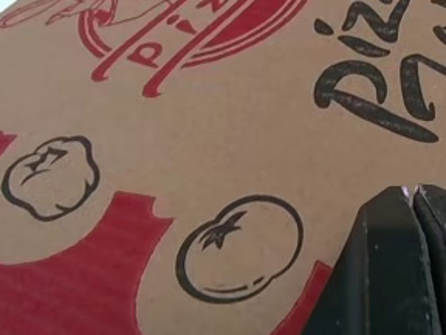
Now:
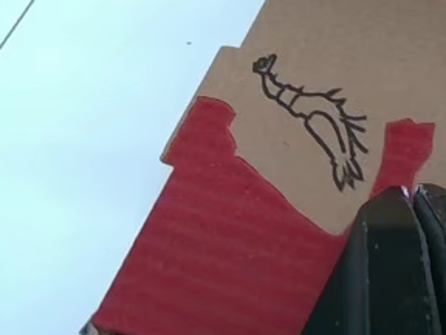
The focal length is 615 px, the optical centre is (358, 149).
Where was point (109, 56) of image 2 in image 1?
hidden
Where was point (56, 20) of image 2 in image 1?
out of view
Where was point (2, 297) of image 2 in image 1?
hidden
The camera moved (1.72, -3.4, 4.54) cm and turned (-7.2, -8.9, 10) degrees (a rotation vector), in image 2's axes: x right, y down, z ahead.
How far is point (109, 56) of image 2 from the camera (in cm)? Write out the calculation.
In image 1: hidden, so can't triangulate
Depth by eye ≈ 18.9 cm
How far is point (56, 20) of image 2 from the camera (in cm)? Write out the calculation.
In image 1: out of view, so can't triangulate
Depth by eye ≈ 20.4 cm
